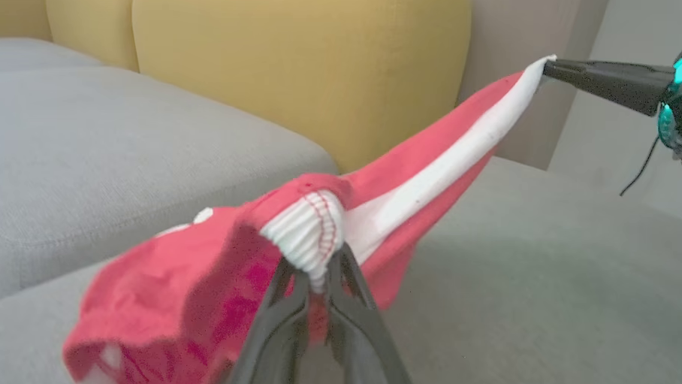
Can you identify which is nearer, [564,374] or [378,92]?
[564,374]

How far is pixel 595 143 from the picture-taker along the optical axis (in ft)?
3.18

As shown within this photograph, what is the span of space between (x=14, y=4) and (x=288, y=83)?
212.9cm

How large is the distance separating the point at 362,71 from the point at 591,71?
1.538 ft

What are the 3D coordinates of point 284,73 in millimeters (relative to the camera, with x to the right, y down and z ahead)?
(-127, -262, 829)

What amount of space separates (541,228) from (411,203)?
321mm

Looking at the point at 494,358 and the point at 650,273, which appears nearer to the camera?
the point at 494,358

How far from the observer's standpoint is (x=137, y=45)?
4.367 feet

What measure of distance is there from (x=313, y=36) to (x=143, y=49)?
88.1 cm

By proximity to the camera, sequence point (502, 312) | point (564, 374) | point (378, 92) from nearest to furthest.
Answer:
1. point (564, 374)
2. point (502, 312)
3. point (378, 92)

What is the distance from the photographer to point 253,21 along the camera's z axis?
2.834ft

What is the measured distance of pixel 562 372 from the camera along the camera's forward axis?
0.792ft

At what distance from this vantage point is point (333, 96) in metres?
0.75

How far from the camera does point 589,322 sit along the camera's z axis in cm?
29.0

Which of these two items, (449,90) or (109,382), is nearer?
(109,382)

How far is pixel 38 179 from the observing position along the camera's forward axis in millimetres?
463

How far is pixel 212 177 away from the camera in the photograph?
53.9 centimetres

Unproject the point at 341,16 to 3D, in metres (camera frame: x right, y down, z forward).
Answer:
(-0.001, -0.323, 0.702)

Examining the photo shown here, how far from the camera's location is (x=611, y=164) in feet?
3.13

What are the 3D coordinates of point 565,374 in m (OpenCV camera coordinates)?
(0.151, 0.122, 0.241)

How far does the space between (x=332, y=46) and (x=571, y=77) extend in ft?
1.71

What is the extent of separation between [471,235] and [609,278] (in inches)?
5.12

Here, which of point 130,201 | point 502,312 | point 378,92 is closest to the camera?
point 502,312
